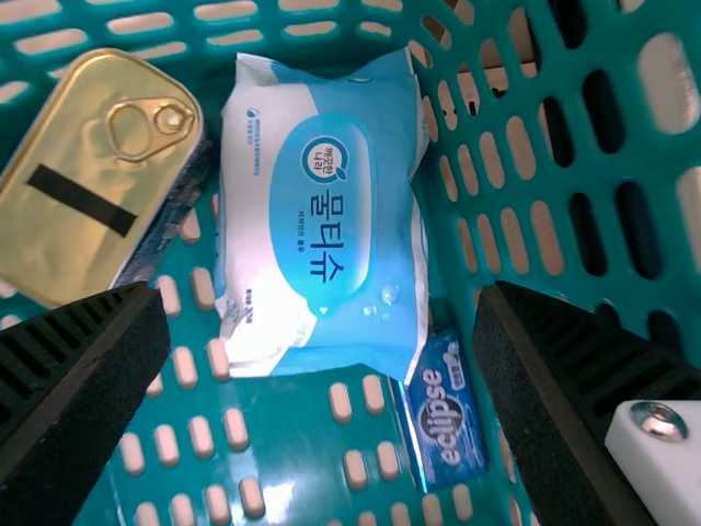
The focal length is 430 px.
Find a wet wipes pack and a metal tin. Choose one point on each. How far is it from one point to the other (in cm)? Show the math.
Wet wipes pack: pixel (320, 271), depth: about 17.7 cm
Metal tin: pixel (91, 174), depth: about 16.0 cm
Offset in the image plane: about 9.3 cm
Depth offset = 17.7 - 16.0 = 1.7 cm
Total distance = sqrt(offset in the image plane^2 + depth offset^2) = sqrt(9.3^2 + 1.7^2) = 9.5 cm
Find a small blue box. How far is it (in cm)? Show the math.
Location: (436, 411)
Edge pixels: (400, 420), (473, 402)
Apparent span = sqrt((473 - 400)^2 + (420 - 402)^2) = 75 px
True span: about 3.7 cm
Depth = focal length * true span / apparent span = 430 * 3.7 / 75 = 21.2 cm
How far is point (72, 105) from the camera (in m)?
0.16
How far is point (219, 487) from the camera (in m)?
0.22
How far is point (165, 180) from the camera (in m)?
0.17
